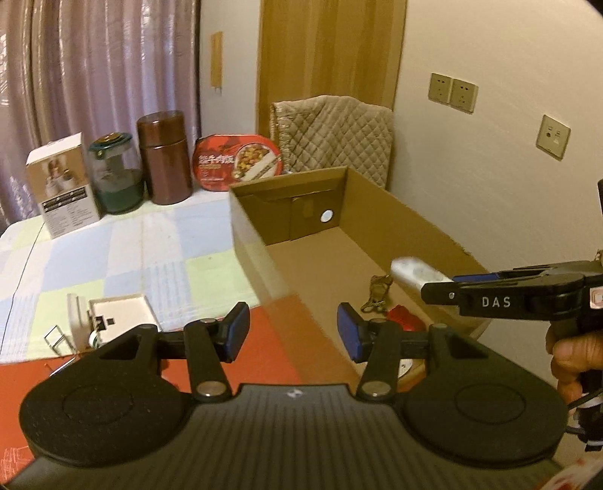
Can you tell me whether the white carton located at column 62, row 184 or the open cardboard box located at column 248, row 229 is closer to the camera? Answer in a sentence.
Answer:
Of the white carton located at column 62, row 184 and the open cardboard box located at column 248, row 229, nearest the camera position is the open cardboard box.
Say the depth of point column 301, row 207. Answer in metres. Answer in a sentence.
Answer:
The camera is separated from point column 301, row 207 by 0.465m.
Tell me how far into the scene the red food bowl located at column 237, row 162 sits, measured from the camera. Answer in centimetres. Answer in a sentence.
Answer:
From the lens, the red food bowl located at column 237, row 162 is about 60.2cm away.
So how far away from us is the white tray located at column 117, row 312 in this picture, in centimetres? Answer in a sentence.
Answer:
Along the camera's viewing axis, the white tray located at column 117, row 312 is 32.5cm out.
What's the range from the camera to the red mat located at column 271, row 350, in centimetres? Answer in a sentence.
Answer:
The distance from the camera to the red mat located at column 271, row 350 is 32.9cm.
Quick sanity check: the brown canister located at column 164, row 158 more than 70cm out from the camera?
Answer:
no
